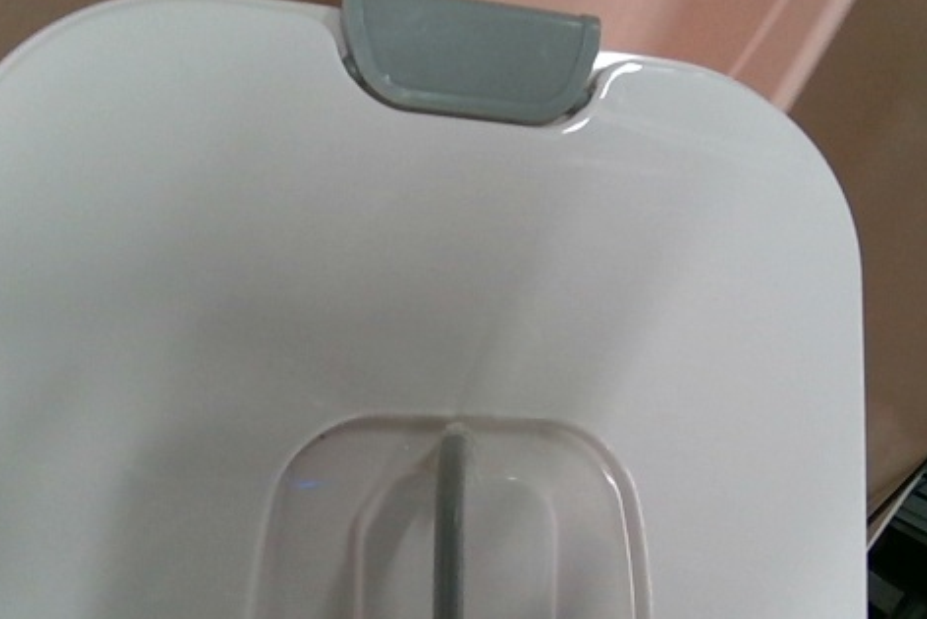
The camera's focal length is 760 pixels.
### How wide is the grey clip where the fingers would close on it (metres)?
0.025 metres

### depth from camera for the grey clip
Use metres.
0.167 metres

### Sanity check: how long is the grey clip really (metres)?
0.055 metres

